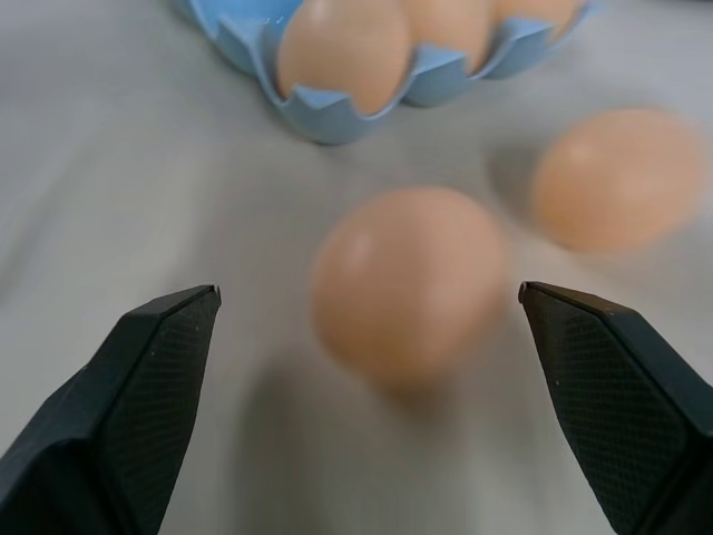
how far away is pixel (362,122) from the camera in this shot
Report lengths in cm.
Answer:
roughly 15.2 cm
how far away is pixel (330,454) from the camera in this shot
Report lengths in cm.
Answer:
roughly 10.1 cm
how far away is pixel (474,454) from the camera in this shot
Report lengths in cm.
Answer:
roughly 9.8 cm
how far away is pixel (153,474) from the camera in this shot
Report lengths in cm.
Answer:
roughly 6.6 cm
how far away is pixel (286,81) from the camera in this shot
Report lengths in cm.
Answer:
roughly 15.4 cm
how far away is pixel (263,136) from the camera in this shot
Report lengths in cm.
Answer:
roughly 17.6 cm
